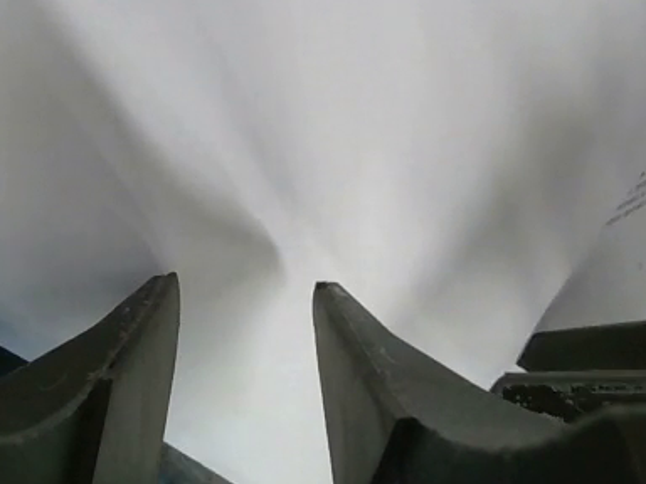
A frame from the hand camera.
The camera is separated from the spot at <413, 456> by 0.066 metres.
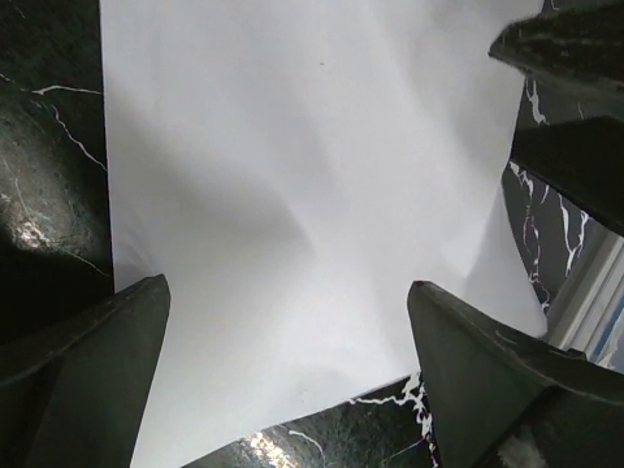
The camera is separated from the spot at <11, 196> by 0.120 metres.
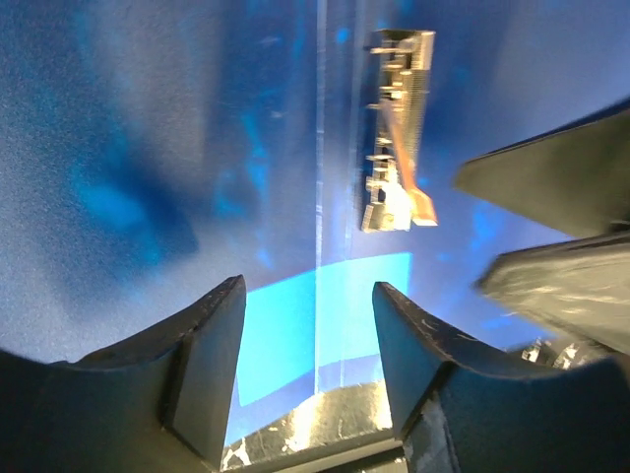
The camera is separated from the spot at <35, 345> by 0.164 metres.
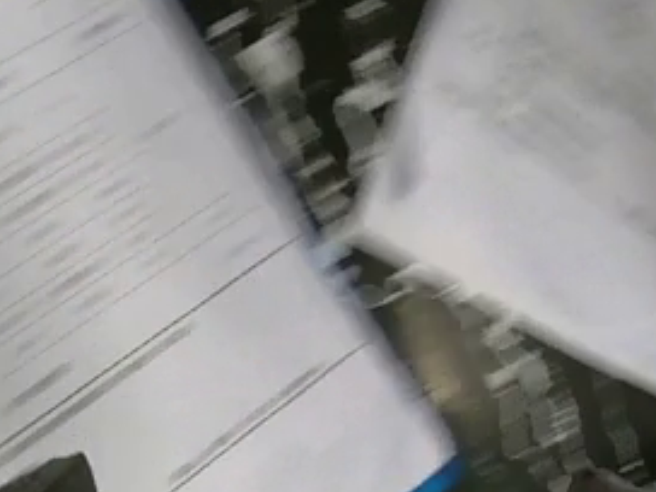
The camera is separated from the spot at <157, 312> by 0.327 metres.
